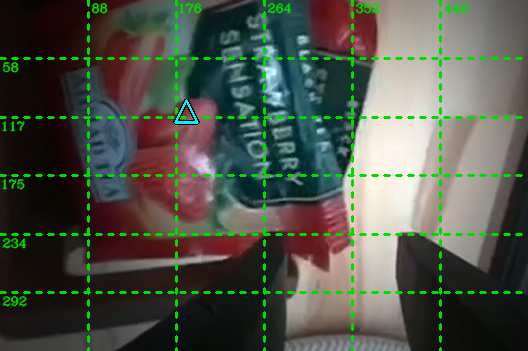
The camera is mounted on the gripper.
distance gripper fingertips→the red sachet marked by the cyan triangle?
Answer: 0.043 m
